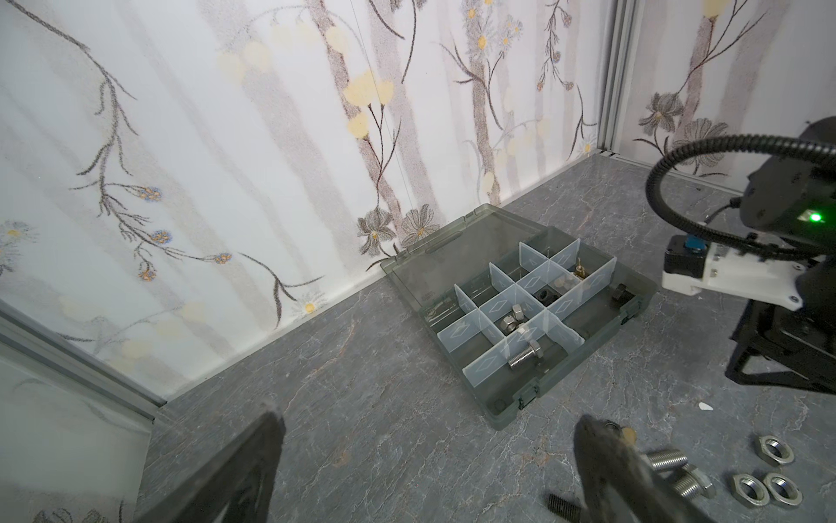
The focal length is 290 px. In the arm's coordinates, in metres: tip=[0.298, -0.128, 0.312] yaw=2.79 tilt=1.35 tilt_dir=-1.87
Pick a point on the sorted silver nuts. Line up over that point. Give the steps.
Sorted silver nuts: pixel (510, 322)
Spot straight below the gripper: below the image
Offset right in the image ≈ 0.070 m
Offset up in the image ≈ 0.228 m
Image right, in the arm's axes = (cos(yaw), sin(yaw)) = (cos(2.79), sin(2.79)) = (-0.939, 0.344)
Image up, in the arm's axes = (-sin(yaw), cos(yaw)) = (-0.344, -0.939)
Move = offset right * image right + offset up * image up = 0.070 * (-0.939, 0.344) + 0.228 * (-0.344, -0.939) = (-0.144, -0.190) m
Goal = tip + move = (0.298, -0.128) + (-0.144, -0.190) = (0.154, -0.318) m
Length of the move = sqrt((-0.144)^2 + (-0.190)^2) = 0.238 m
Lined up to begin with (within 0.02 m)? 0.238 >= 0.02, so no
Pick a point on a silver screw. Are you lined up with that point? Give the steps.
Silver screw: pixel (525, 356)
Spot straight below the gripper: below the image
Offset right in the image ≈ 0.081 m
Offset up in the image ≈ 0.191 m
Image right, in the arm's axes = (cos(yaw), sin(yaw)) = (cos(2.79), sin(2.79)) = (-0.939, 0.344)
Image up, in the arm's axes = (-sin(yaw), cos(yaw)) = (-0.344, -0.939)
Move = offset right * image right + offset up * image up = 0.081 * (-0.939, 0.344) + 0.191 * (-0.344, -0.939) = (-0.142, -0.151) m
Goal = tip + move = (0.298, -0.128) + (-0.142, -0.151) = (0.156, -0.279) m
Length of the move = sqrt((-0.142)^2 + (-0.151)^2) = 0.207 m
Lined up (within 0.02 m)? 0.207 >= 0.02, so no
